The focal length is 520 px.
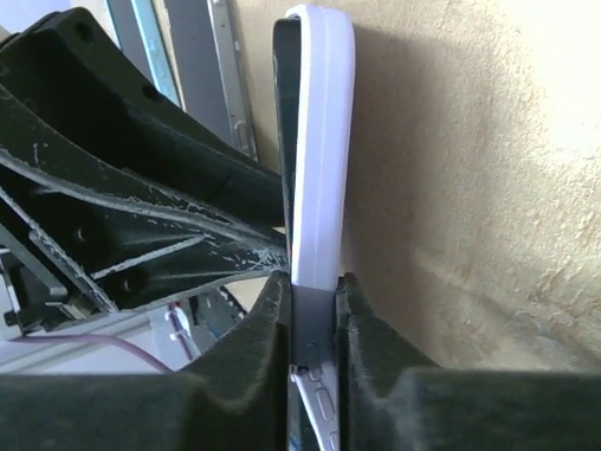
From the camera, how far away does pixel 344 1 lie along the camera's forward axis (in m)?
0.16

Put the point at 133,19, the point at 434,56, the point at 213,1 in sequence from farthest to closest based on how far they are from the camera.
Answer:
the point at 133,19 → the point at 213,1 → the point at 434,56

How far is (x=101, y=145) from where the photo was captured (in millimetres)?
211

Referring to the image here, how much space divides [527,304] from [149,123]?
0.15 meters

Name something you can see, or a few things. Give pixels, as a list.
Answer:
- clear-rimmed phone case [209,43]

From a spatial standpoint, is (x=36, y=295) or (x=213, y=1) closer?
(x=213, y=1)

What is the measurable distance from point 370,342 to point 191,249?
0.374 ft

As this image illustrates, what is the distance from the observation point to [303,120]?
0.379 feet

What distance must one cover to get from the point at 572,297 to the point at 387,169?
6.9 centimetres

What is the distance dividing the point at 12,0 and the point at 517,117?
70.1 cm

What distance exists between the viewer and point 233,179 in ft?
0.69

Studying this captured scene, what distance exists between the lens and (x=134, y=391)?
34mm

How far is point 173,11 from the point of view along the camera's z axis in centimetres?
27.1

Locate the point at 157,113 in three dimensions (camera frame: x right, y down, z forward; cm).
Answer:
(-5.6, -4.4, 20.4)

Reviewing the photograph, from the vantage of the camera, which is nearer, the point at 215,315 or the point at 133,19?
the point at 133,19

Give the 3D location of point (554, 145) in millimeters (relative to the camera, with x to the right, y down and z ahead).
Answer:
(54, -17, 108)

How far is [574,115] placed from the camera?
10.2cm

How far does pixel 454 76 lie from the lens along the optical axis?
0.13 m
